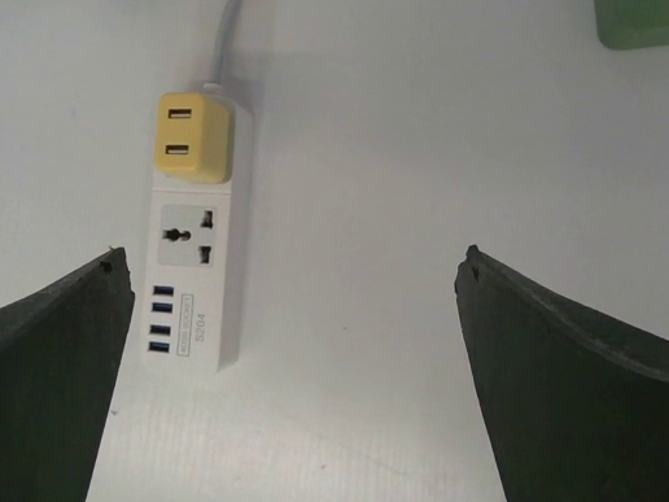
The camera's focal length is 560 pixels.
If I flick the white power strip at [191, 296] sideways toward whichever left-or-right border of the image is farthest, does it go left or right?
right
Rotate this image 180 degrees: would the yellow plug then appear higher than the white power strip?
no
